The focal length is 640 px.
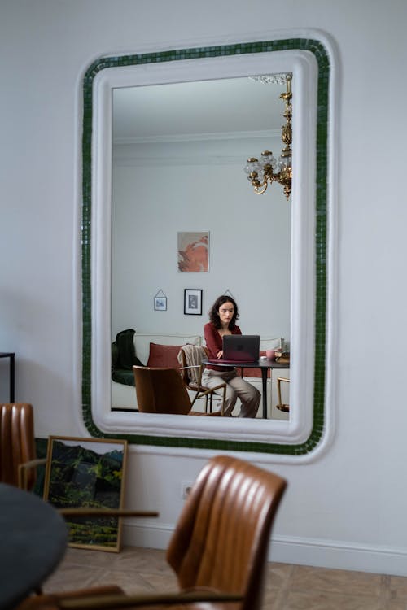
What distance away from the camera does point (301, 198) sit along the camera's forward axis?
342 centimetres

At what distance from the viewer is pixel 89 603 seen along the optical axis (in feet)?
4.64

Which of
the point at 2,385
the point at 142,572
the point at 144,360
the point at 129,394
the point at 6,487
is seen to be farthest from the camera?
the point at 144,360

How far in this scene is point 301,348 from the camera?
11.2 ft

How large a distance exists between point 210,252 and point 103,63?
394 centimetres

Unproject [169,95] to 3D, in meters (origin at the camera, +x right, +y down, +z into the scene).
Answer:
(-0.31, -1.90, 5.80)

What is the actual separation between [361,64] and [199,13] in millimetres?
954

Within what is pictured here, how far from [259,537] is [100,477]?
2222 millimetres

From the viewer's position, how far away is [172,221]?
7.59 m

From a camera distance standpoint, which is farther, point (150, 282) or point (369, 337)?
point (150, 282)

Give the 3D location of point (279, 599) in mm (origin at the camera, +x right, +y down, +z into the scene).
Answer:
(358, 1389, 3010)

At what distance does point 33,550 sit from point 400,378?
7.60 feet

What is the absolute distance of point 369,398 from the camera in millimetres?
3361

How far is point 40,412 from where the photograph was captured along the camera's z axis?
151 inches

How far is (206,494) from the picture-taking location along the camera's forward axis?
6.42 ft

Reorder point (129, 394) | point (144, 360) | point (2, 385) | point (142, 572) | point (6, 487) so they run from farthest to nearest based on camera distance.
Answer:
point (144, 360) → point (129, 394) → point (2, 385) → point (142, 572) → point (6, 487)

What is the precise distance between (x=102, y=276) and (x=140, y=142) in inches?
159

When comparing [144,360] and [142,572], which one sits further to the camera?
[144,360]

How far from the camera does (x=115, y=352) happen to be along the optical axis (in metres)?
5.70

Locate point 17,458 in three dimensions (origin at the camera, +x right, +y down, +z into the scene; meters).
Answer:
(-0.81, 0.67, 2.78)

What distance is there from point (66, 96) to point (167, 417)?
77.4 inches

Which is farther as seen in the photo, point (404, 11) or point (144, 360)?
point (144, 360)

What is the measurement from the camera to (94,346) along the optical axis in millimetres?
3725
